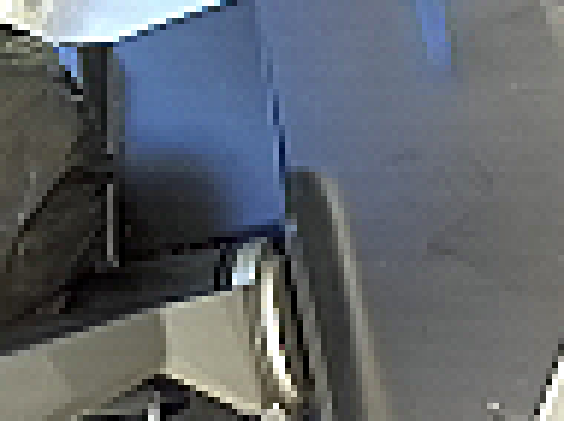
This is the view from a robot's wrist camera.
I need the actual distance from point (x=175, y=234) to point (x=246, y=382), not the on-screen one. (in millimeters)
around 199 mm
Which object lies further away from the lens, point (x=175, y=234) or point (x=50, y=281)?
point (x=175, y=234)
Estimate the camera's range to point (x=246, y=382). (in millimeters)
around 326 mm
In terms of distance from the camera, does point (x=192, y=299) exceed point (x=442, y=240)? True or false?
false
How much distance separates the camera from point (x=543, y=133)? (in millimeters)
around 383 mm
